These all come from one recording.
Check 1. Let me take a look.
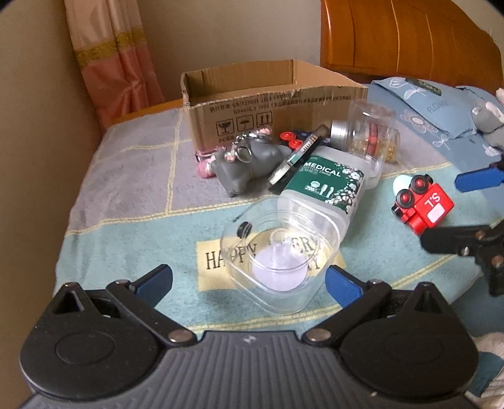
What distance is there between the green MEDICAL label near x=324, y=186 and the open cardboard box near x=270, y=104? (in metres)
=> 0.130 m.
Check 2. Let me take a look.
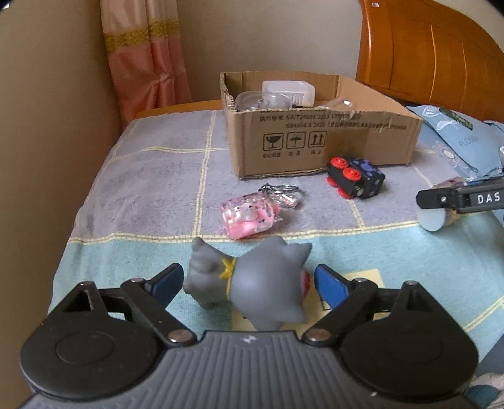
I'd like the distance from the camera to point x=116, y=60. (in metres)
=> 0.488 m.
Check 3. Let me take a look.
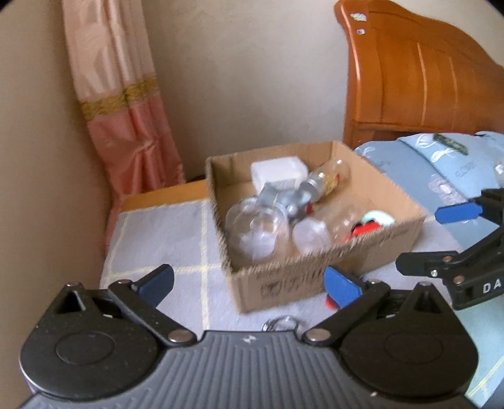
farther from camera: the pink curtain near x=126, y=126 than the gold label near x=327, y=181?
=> Yes.
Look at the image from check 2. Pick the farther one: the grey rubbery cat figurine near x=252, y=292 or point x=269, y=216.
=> Point x=269, y=216.
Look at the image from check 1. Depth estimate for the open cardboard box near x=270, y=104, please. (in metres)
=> 0.253 m.
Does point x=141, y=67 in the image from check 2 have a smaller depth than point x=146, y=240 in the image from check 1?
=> No.
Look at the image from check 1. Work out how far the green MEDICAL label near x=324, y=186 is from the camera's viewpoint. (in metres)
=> 0.185 m.
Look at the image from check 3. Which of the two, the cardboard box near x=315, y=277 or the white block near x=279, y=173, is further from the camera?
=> The white block.
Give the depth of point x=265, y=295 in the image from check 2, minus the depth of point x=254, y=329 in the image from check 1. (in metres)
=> -0.033 m.
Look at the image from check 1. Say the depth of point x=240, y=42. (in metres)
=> 0.807 m.
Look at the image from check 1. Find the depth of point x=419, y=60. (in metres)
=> 0.729 m.
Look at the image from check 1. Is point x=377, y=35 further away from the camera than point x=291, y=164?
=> Yes.
